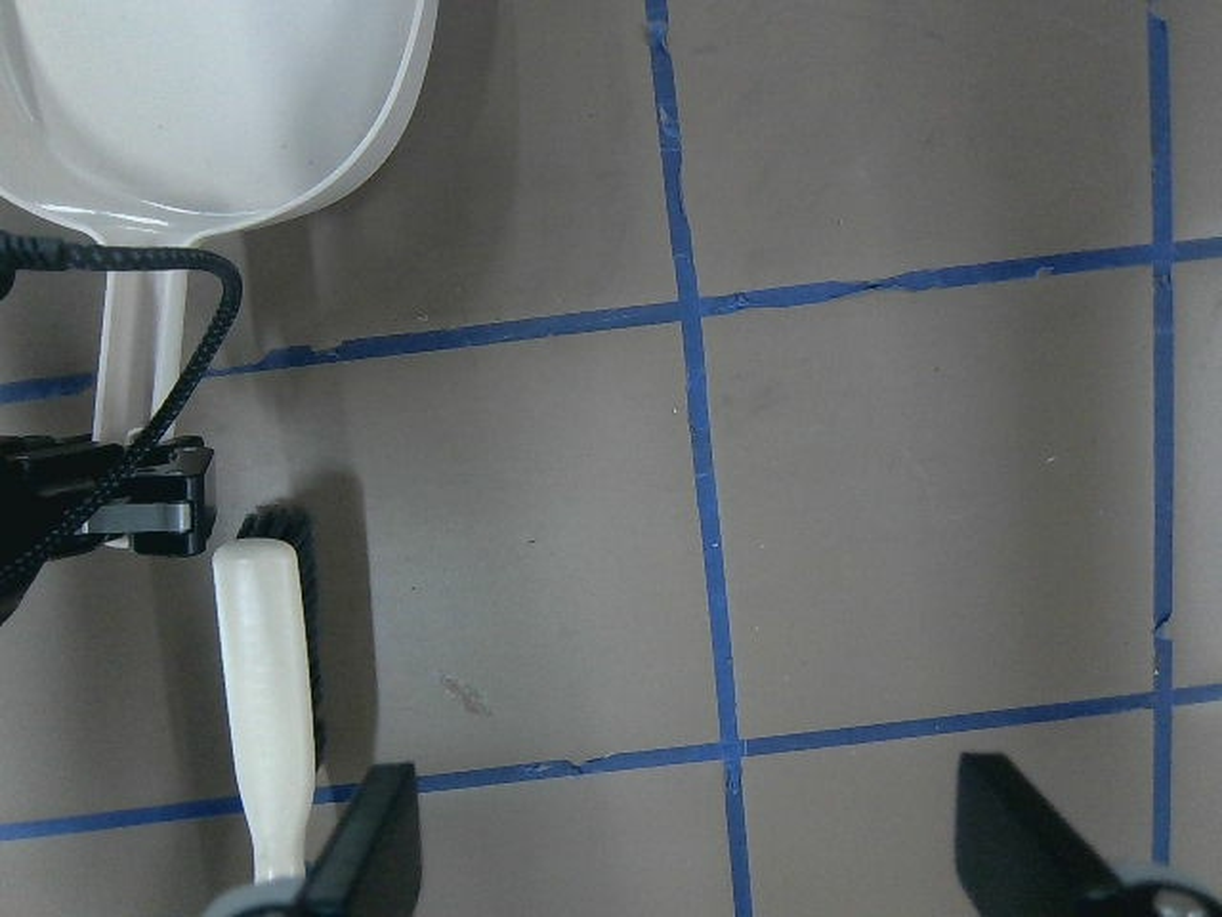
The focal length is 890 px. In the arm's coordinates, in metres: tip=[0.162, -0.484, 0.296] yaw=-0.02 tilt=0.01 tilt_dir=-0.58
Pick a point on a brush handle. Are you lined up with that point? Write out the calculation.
Brush handle: at (260, 619)
Spot straight below the gripper: (635, 502)
Error right in the picture ~ -0.175 m
Error up in the picture ~ -0.042 m
Picture right, in the arm's axes = (cos(yaw), sin(yaw)) = (cos(-0.02), sin(-0.02)) = (1.000, -0.020)
Picture up, in the arm's axes = (-sin(yaw), cos(yaw)) = (0.020, 1.000)
Move = error right * picture right + error up * picture up = -0.175 * (1.000, -0.020) + (-0.042) * (0.020, 1.000) = (-0.176, -0.039) m
Goal = tip + move = (0.162, -0.484) + (-0.176, -0.039) = (-0.014, -0.523) m
Length of the move = sqrt((-0.176)**2 + (-0.039)**2) = 0.180 m
Lined up (within 0.02 m)? 0.180 >= 0.02, so no
